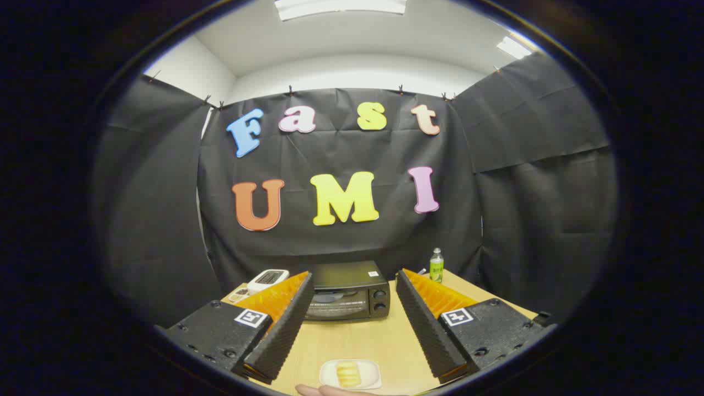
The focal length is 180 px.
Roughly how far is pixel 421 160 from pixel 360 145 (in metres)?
0.384

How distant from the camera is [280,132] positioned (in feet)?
3.325

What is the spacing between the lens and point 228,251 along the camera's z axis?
0.819 metres

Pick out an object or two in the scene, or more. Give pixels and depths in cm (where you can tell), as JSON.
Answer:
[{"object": "toaster oven", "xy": [347, 290], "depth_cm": 44.7}, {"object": "white gadget", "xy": [267, 279], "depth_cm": 56.8}, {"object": "small white plate", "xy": [330, 377]}, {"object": "green bottle", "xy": [436, 265], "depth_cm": 63.1}, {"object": "little dish", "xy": [238, 296], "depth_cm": 57.0}, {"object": "wooden table", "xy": [357, 341]}]

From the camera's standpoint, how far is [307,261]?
2.767ft

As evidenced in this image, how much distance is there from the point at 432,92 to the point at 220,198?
1.830 meters

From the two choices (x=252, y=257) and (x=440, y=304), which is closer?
(x=440, y=304)

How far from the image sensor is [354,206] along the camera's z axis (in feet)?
3.097

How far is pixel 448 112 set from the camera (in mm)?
1095

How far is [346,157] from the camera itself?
3.353 ft

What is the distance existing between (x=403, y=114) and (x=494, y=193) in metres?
0.849

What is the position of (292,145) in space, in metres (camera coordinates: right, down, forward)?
(-0.355, -0.360, 1.005)

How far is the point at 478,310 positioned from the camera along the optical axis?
0.183 ft

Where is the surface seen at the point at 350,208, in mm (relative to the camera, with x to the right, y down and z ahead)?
(-10, 64, 939)

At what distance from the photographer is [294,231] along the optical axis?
2.892ft

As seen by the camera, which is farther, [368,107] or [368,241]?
[368,107]

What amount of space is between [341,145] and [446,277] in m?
0.997

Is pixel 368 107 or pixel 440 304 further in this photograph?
pixel 368 107
